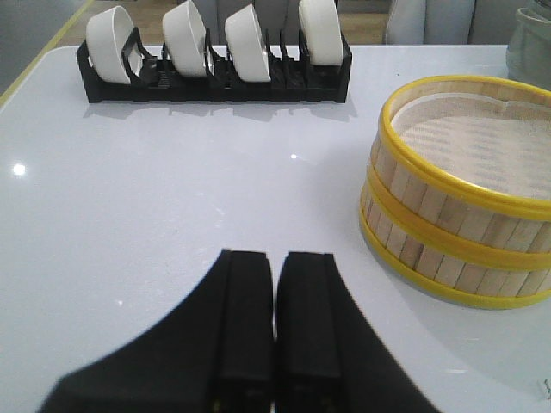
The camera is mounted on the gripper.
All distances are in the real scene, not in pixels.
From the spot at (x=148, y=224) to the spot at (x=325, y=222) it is 19.6 centimetres.
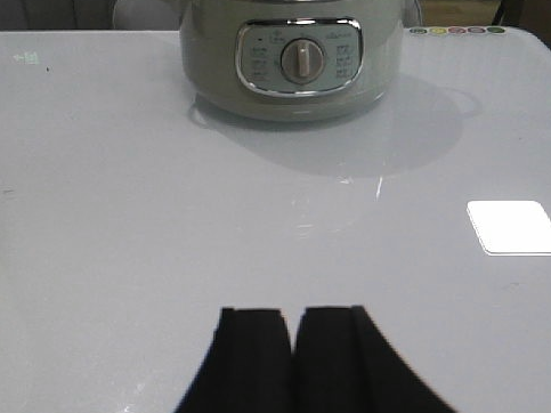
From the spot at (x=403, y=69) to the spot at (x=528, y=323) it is 41.8 centimetres.
